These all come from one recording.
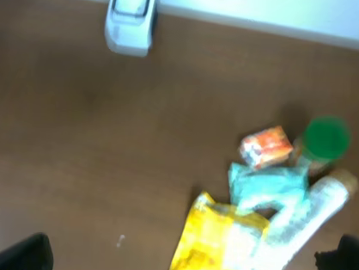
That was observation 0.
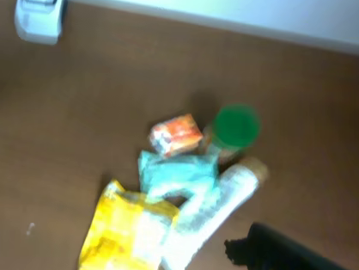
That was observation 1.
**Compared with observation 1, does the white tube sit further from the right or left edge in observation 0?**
left

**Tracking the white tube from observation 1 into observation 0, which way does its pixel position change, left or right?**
right

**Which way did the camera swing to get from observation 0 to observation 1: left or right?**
right

